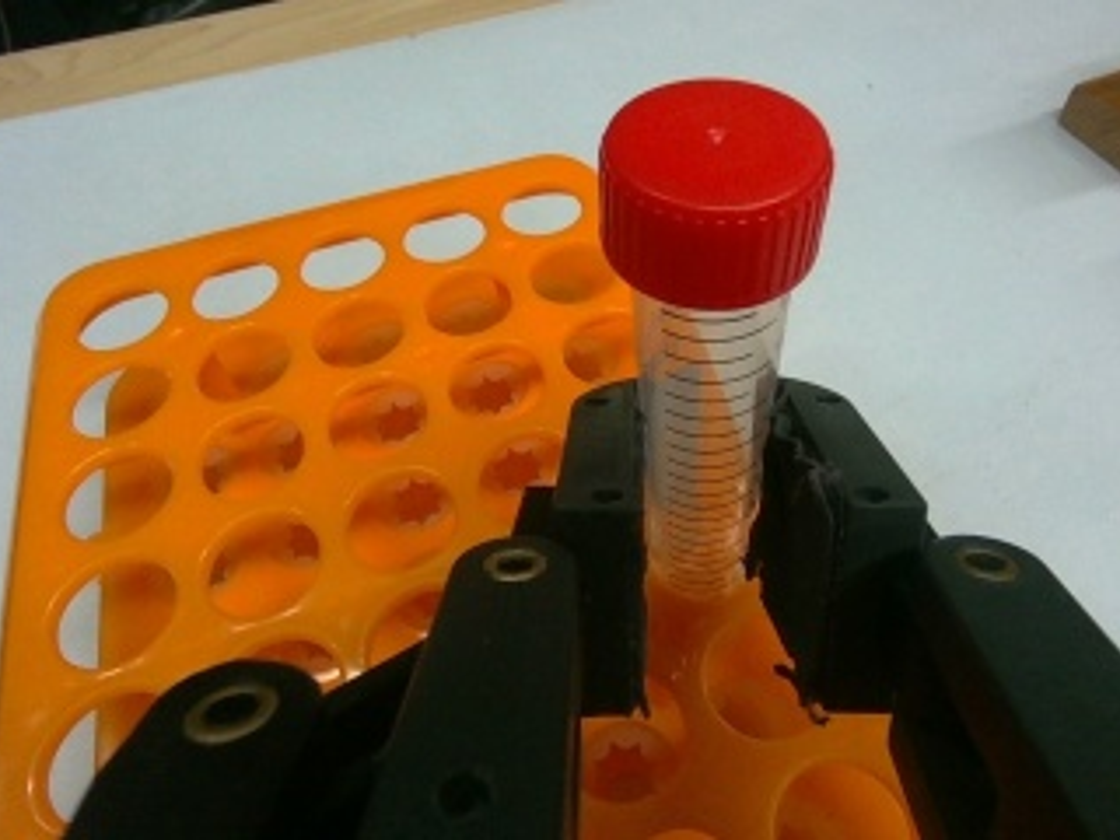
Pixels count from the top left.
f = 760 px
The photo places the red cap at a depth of 6 centimetres.
